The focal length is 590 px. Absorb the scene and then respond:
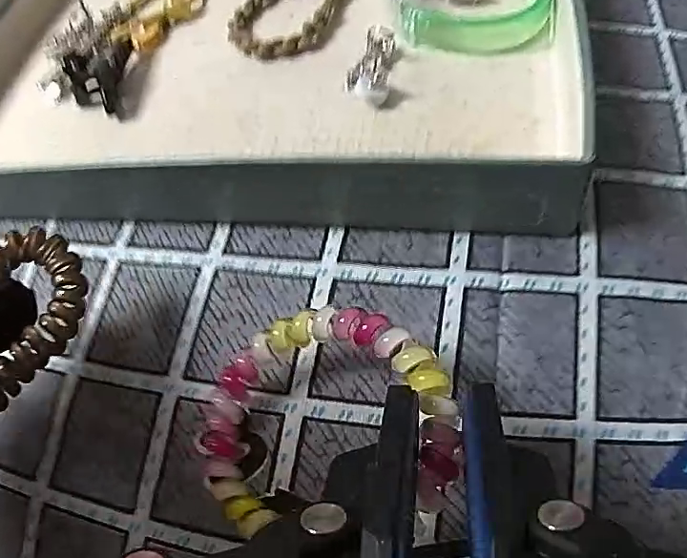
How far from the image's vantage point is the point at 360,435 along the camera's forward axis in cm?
15.3

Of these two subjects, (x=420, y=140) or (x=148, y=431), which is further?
(x=420, y=140)

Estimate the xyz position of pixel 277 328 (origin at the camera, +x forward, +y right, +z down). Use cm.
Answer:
(15.5, -1.8, 1.3)

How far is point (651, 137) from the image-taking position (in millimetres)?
183

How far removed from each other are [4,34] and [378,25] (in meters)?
0.21

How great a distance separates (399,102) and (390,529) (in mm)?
166

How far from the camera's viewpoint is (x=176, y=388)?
0.17 m

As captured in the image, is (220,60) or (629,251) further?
(220,60)

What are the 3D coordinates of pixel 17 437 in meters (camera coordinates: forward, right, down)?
(0.170, -0.111, 0.053)

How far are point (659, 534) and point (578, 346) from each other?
0.187 feet

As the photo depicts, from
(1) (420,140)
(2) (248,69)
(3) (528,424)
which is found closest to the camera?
(3) (528,424)

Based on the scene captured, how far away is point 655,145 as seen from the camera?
0.593 ft

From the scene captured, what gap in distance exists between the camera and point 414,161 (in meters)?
0.15

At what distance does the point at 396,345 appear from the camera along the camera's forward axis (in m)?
0.14

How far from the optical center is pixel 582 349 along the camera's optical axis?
5.98 inches

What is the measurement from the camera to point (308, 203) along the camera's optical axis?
17.4 cm

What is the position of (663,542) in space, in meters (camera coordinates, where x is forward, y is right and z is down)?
(0.122, 0.078, 0.069)

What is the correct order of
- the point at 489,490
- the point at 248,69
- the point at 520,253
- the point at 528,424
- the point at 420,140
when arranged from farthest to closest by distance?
1. the point at 248,69
2. the point at 420,140
3. the point at 520,253
4. the point at 528,424
5. the point at 489,490

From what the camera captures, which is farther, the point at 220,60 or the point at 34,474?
the point at 220,60

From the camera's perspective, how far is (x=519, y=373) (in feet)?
0.50

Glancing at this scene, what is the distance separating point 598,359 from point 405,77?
126mm

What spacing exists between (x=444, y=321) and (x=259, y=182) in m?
0.07

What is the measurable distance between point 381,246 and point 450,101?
65mm
